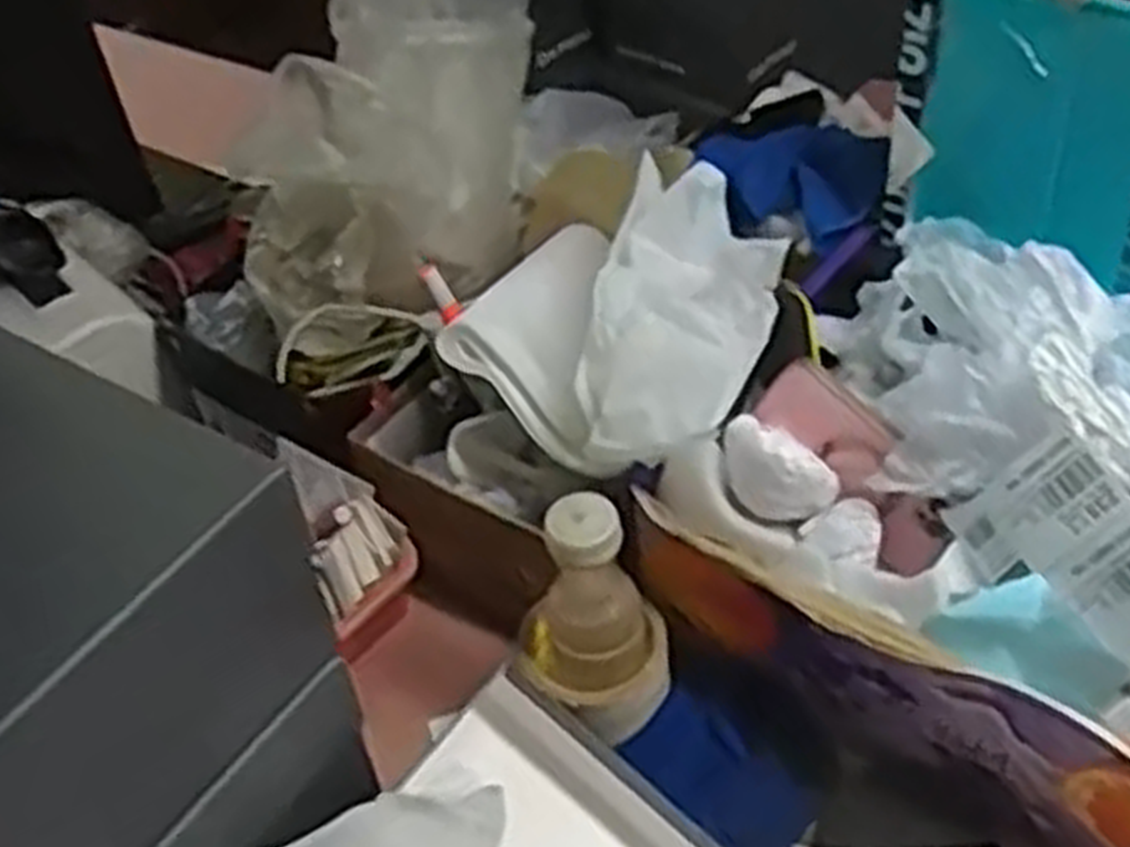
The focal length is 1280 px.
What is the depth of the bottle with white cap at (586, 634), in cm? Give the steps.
Edges: (547, 509), (641, 729)
True size ≈ 13.3 cm
Size in pixels = sqrt((641 - 547)^2 + (729 - 509)^2) = 239 px
Distance from the camera = focal length * true size / size in pixels = 1280 * 13.3 / 239 = 71.2 cm
